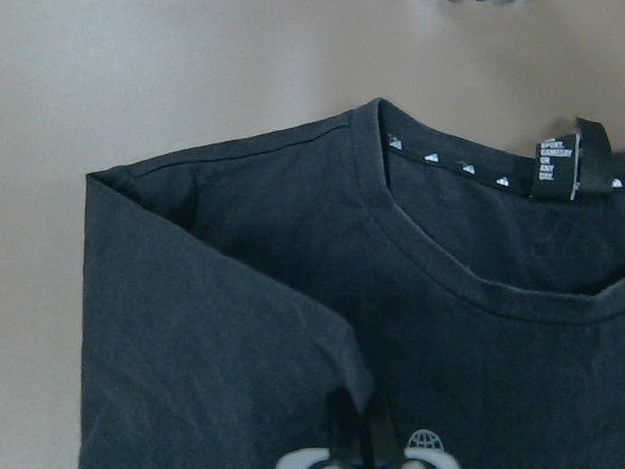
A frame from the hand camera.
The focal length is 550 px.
(1) Is the camera more than 21 cm away from the surface at x=323, y=264?
Solution: yes
(2) Based on this photo, what's the distance between the surface at x=251, y=134 and the surface at x=200, y=333? (Unit: cm) A rough figure will do.
Solution: 12
(3) i need the depth for the surface at x=618, y=309
(Unit: cm) A rough figure will do.
Solution: 29
(4) How far are the surface at x=424, y=286 and the surface at x=618, y=309 from each other? (Unit: cm) A rough figure will do.
Solution: 10
(5) How far is the surface at x=313, y=194 to the surface at x=323, y=264? (Unit: cm) A rough figure will do.
Solution: 4
(6) Tell which is farther away: the surface at x=200, y=333 or the surface at x=424, y=286.
Solution: surface at x=424, y=286
